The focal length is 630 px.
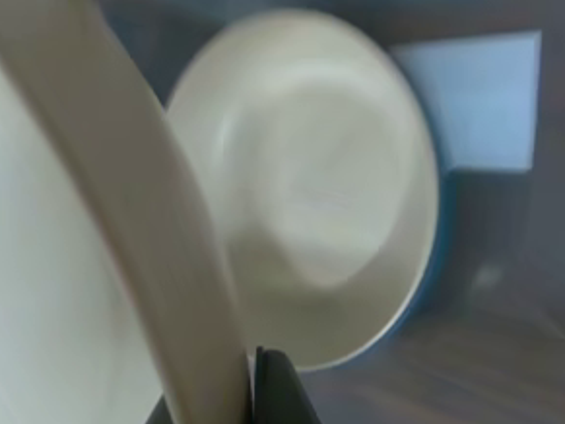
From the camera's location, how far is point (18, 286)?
0.125 metres

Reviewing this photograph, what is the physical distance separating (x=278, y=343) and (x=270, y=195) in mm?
102

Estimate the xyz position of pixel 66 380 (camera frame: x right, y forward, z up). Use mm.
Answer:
(-45, 130, -35)

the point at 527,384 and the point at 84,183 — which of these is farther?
the point at 527,384

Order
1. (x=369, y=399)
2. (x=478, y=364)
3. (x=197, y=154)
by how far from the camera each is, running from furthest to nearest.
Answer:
(x=197, y=154) > (x=369, y=399) > (x=478, y=364)

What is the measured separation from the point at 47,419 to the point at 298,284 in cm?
28.5

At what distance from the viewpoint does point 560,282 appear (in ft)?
1.087

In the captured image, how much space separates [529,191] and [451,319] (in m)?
0.082

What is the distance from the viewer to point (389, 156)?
0.370 m

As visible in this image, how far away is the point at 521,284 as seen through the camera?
1.124 ft

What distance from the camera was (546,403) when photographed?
336 millimetres

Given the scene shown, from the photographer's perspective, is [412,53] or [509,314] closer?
[509,314]

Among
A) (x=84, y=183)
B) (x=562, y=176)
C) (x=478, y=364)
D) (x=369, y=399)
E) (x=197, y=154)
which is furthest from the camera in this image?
(x=197, y=154)

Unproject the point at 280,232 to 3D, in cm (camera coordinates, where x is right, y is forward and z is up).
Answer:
(-0.2, 42.8, -1.3)

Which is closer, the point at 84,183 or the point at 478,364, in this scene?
the point at 84,183

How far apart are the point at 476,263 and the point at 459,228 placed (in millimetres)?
21

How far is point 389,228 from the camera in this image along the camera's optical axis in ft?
1.226

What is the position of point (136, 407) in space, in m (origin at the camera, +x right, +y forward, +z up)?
(-0.029, 0.125, -0.038)

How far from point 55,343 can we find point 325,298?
0.281m

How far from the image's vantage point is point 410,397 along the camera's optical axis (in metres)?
0.382

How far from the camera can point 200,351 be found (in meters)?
0.076

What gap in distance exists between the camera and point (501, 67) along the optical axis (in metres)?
0.348
